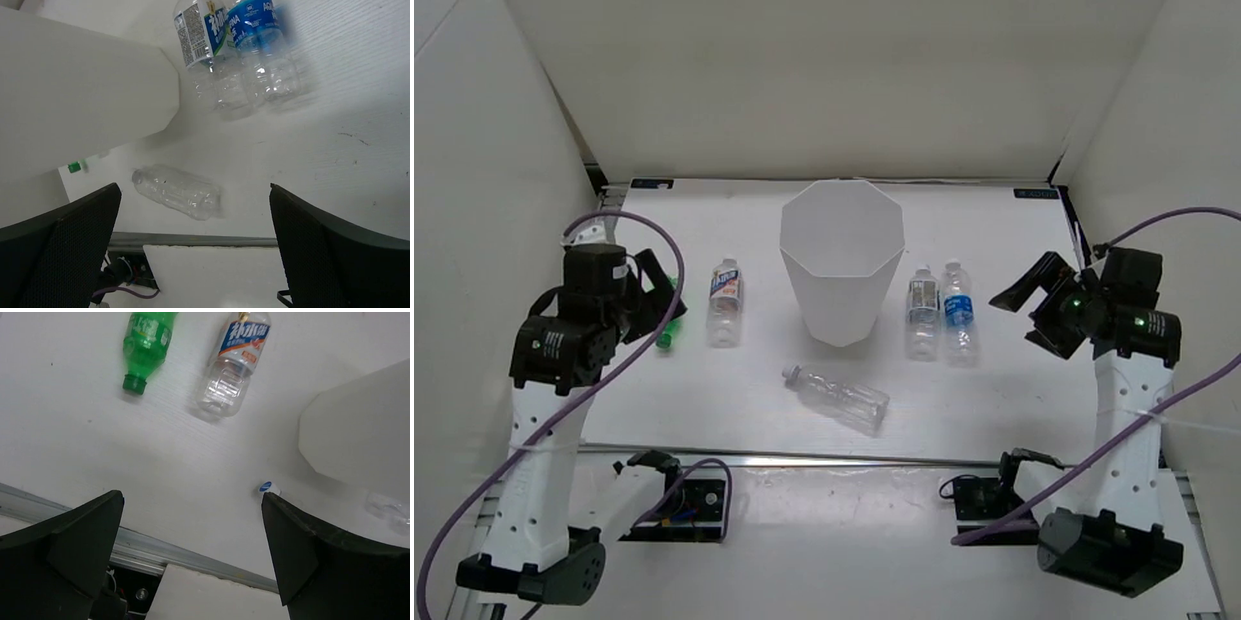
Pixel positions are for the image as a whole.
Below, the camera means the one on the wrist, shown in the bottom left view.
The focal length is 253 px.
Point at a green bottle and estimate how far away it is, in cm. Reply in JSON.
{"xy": [146, 344], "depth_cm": 33.1}
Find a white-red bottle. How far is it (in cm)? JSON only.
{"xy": [233, 367], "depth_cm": 36.5}
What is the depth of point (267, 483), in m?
0.438
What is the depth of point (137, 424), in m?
0.393
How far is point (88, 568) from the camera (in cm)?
10.6
